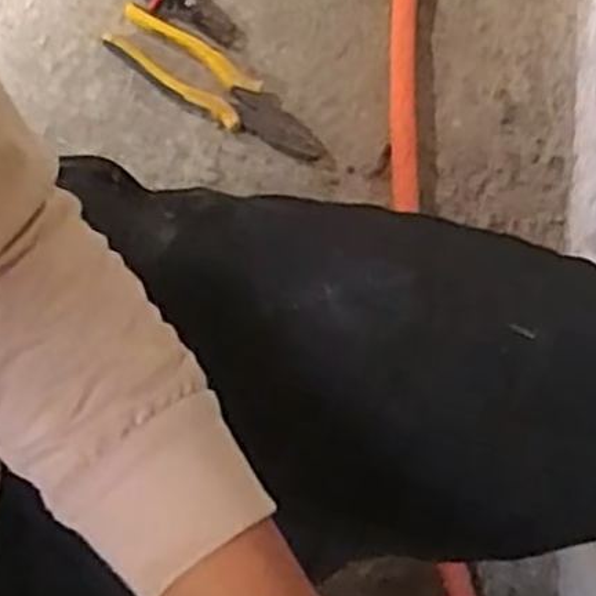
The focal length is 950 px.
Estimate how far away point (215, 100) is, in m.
0.84
